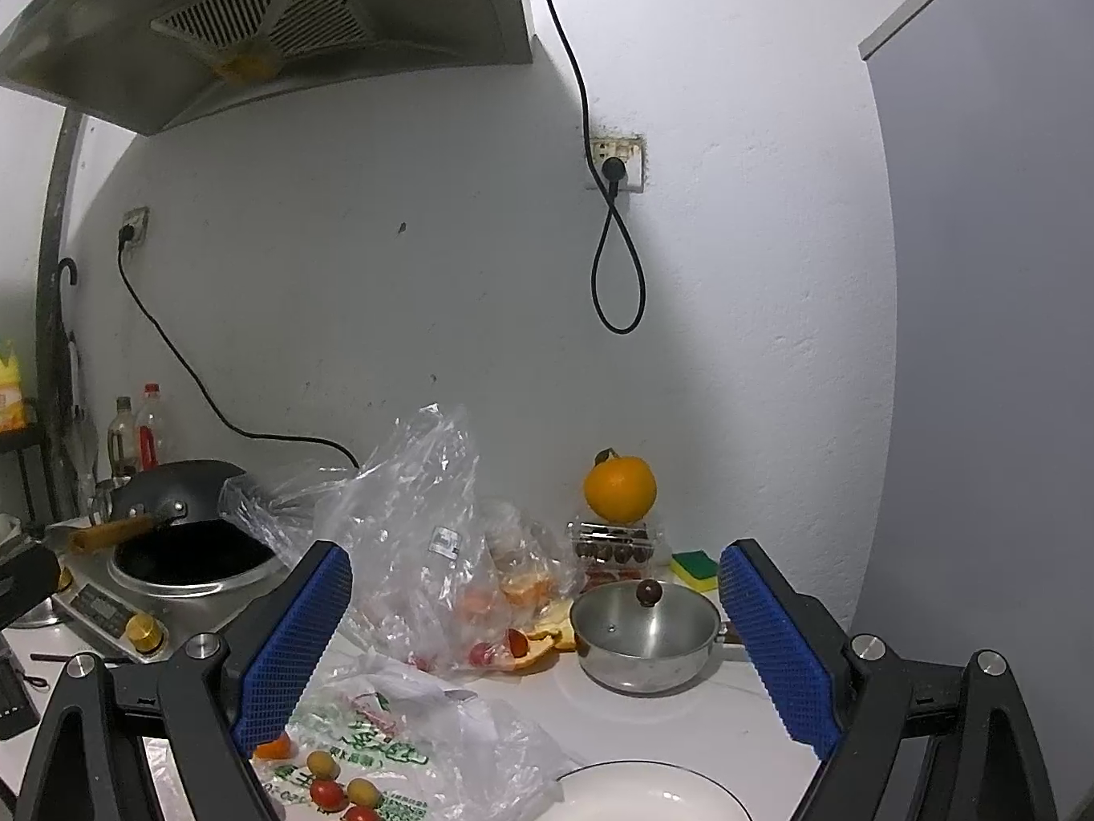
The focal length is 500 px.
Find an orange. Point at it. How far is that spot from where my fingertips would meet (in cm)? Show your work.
Where the fingertips would meet: at (537, 540), depth ≈ 12.9 cm
Orange: at (619, 489), depth ≈ 62.7 cm
Ahead = object depth - fingertip depth = 62.7 - 12.9 = 49.8 cm
Right of the fingertips ≈ 11.1 cm
Down from the fingertips ≈ 7.4 cm
Distance = √(ahead² + right² + down²) = √(49.8² + 11.1² + 7.4²) = 51.6 cm
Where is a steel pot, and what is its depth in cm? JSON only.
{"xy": [646, 637], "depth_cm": 52.0}
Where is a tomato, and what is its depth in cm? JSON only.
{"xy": [330, 797], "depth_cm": 27.2}
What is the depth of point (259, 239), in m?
0.760
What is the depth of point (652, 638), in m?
0.519
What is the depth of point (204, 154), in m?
0.751
